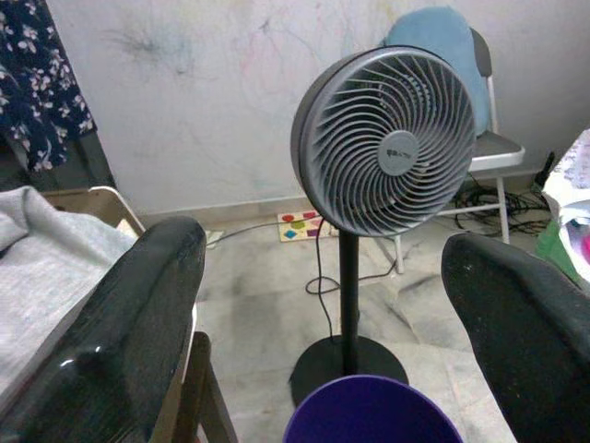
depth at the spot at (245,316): 45in
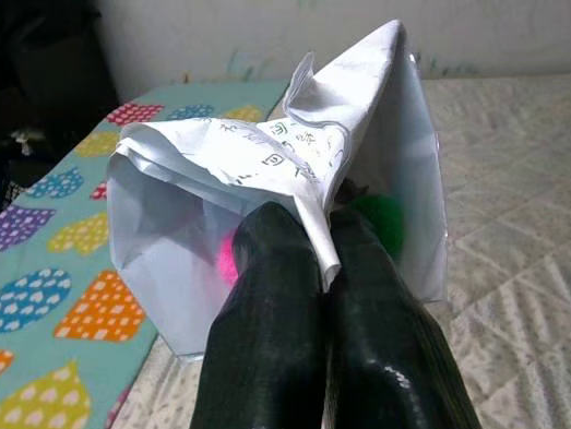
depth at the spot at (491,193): 30in
